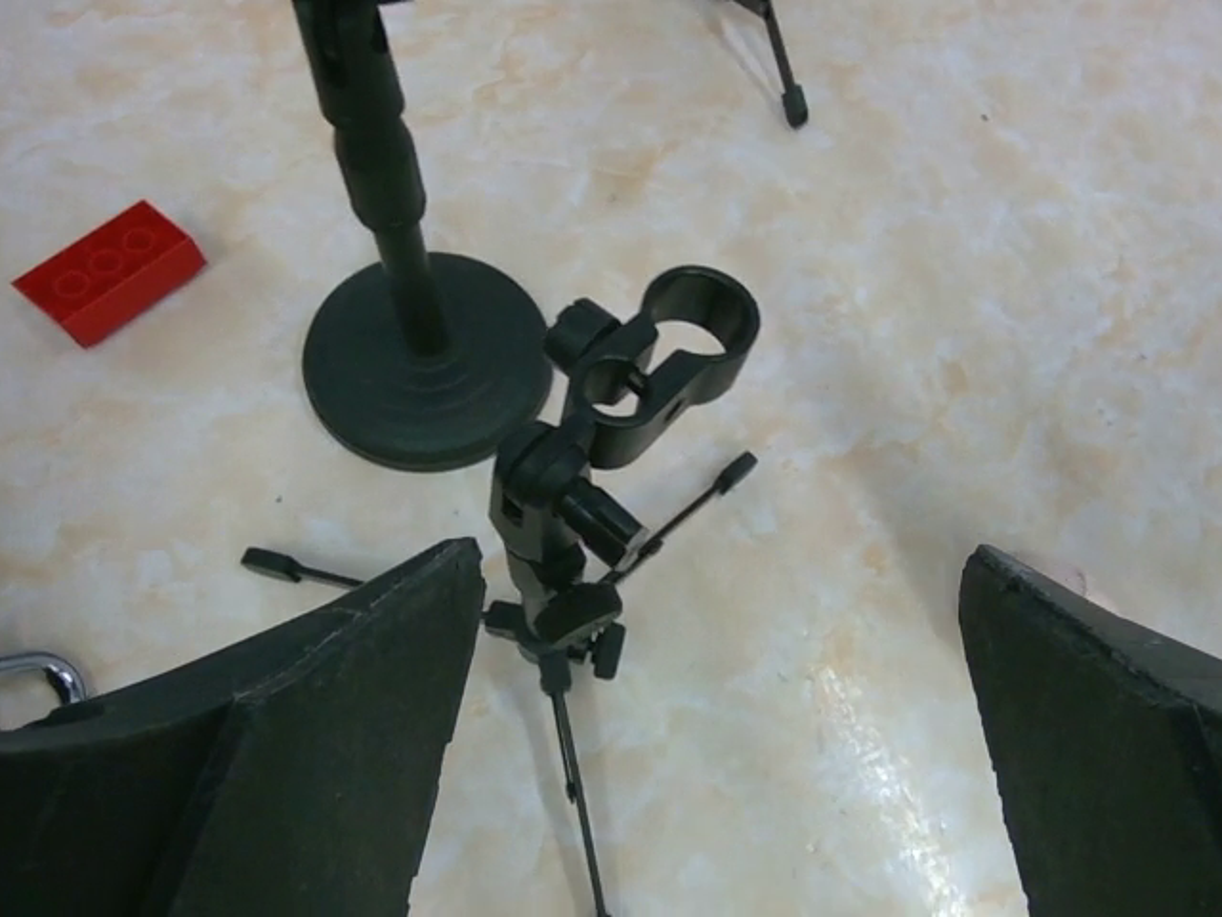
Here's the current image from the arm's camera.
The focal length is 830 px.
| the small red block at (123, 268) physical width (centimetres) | 3.8 |
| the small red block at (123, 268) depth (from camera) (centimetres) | 35.6 |
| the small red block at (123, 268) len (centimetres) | 6.2 |
